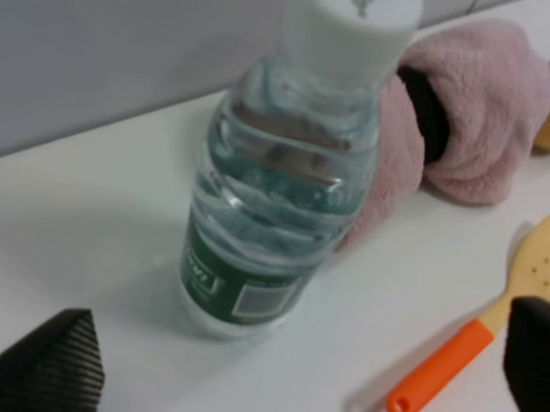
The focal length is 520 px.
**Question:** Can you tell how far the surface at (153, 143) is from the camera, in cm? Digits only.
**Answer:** 30.3

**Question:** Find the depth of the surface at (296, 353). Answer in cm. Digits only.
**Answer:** 25.9

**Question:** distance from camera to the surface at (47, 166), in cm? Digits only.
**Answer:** 28.1

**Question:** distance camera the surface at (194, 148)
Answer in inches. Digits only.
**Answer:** 12.1

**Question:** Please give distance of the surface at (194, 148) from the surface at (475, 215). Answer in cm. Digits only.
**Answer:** 17.9

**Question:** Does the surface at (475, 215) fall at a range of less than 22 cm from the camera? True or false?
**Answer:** false

